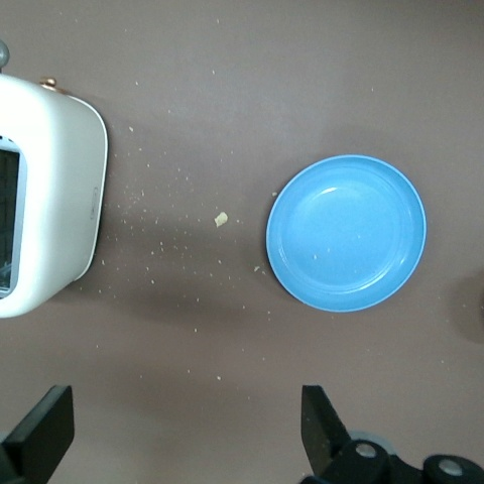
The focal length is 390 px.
Tell me the distance from the camera to the toaster. (Unit: centimeters) Roughly is fine. Number only. 34
How about the blue plate, does it exceed 11 cm across? Write 1 for yes and 0 for no. 1
